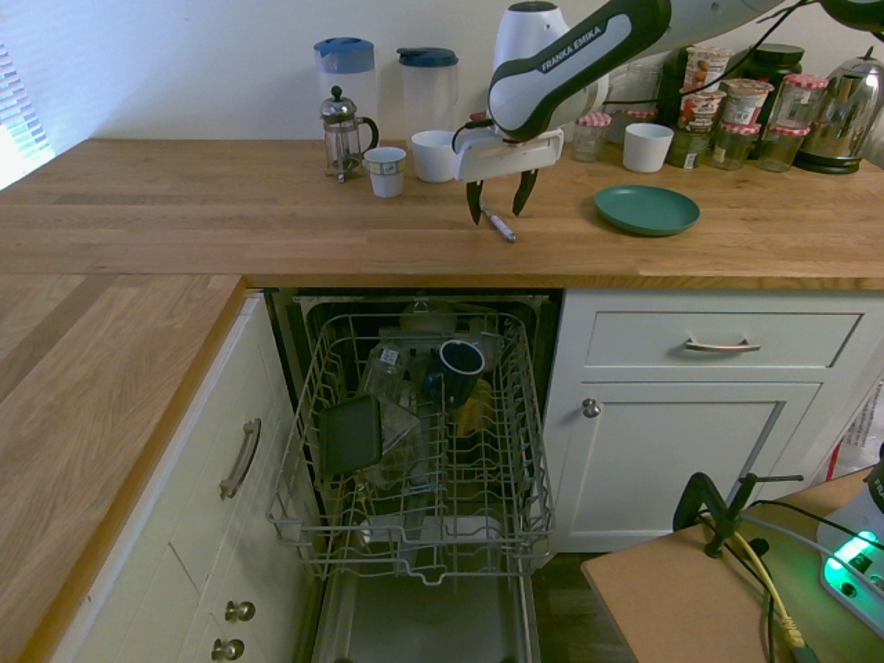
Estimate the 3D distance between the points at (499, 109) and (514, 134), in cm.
3.7
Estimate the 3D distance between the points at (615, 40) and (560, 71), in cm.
7.1
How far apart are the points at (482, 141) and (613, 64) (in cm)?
28.1
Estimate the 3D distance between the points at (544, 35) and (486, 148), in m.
0.182
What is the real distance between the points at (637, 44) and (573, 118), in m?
0.173
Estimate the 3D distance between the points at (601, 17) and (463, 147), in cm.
30.0
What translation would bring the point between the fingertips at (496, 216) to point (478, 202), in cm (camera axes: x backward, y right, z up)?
5.8, -3.7, 1.1
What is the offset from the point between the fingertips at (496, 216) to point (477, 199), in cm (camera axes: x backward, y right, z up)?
6.4, -3.9, 1.5
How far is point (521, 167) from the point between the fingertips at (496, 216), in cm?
10.9
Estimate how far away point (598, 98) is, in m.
0.741
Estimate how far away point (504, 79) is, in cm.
68.3
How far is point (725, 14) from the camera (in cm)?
54.0
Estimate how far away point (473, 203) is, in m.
0.949
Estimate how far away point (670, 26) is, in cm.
55.4
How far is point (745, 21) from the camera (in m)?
0.553
